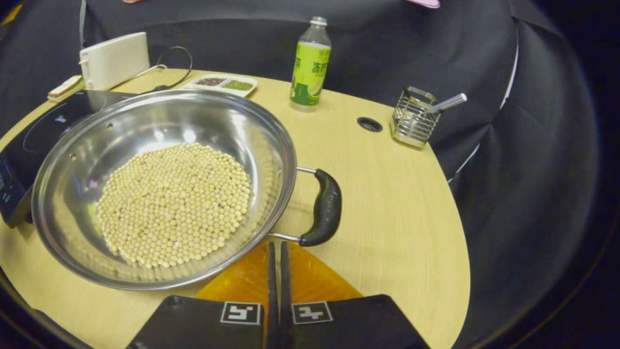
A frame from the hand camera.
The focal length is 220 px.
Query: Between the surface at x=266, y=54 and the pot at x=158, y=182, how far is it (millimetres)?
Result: 596 mm.
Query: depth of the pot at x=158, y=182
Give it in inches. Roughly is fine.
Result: 7 in.
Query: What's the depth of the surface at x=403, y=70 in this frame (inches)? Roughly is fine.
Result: 23 in.
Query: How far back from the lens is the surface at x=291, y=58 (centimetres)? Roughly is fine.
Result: 59 cm.
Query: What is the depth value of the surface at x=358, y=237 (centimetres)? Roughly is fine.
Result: 22 cm.
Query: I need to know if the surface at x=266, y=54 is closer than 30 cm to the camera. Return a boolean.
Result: False
